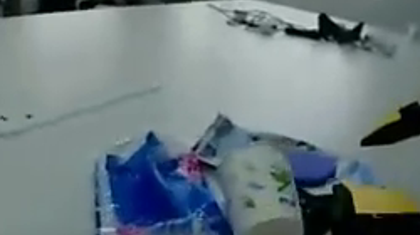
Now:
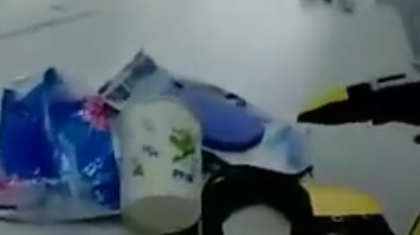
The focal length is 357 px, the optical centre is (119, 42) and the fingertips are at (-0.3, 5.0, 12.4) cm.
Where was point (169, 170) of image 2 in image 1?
[275, 198]
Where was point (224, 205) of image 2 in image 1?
[317, 228]
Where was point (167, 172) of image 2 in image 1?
[274, 200]
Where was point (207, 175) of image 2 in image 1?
[301, 204]
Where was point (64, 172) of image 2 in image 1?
[185, 214]
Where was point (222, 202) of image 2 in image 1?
[315, 226]
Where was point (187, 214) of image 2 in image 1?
out of view
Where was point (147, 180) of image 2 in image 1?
[258, 210]
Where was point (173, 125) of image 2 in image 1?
[271, 163]
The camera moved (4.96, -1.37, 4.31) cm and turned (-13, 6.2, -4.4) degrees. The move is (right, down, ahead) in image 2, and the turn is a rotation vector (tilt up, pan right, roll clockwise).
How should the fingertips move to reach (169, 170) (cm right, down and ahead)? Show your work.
Same point in image 1: (275, 198)
Lens distortion: too large to triangulate
Depth by eye ≈ 21.1 cm
Right of the camera ≈ 3.1 cm
Down from the camera ≈ 8.0 cm
From the fingertips = (right, down, depth) - fingertips = (3.1, 8.0, 21.1) - (-0.3, 5.0, 12.4) = (3.4, 3.0, 8.7) cm
If I closed now, would that point be between the fingertips? no
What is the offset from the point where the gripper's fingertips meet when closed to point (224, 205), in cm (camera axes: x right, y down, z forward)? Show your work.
Same point in image 1: (317, 228)
Lens distortion: too large to triangulate
Depth by eye ≈ 24.9 cm
Right of the camera ≈ 8.2 cm
Down from the camera ≈ 12.7 cm
From the fingertips = (right, down, depth) - fingertips = (8.2, 12.7, 24.9) - (-0.3, 5.0, 12.4) = (8.5, 7.7, 12.5) cm
If I closed now, would that point be between the fingertips? no
